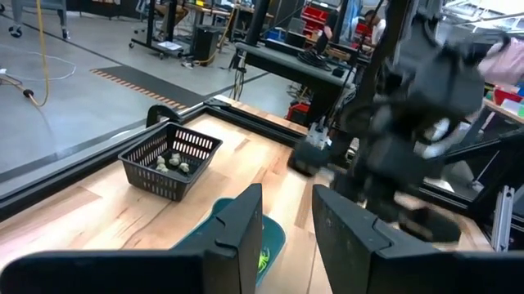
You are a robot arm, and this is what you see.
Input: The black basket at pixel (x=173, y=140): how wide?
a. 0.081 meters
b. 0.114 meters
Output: b
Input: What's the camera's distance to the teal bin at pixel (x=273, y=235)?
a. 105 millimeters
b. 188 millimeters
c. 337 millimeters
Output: c
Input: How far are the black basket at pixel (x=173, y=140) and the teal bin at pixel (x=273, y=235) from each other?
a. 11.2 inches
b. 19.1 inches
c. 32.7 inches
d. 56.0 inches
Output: a
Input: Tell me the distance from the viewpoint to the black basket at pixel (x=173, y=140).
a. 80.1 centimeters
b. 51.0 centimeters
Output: b
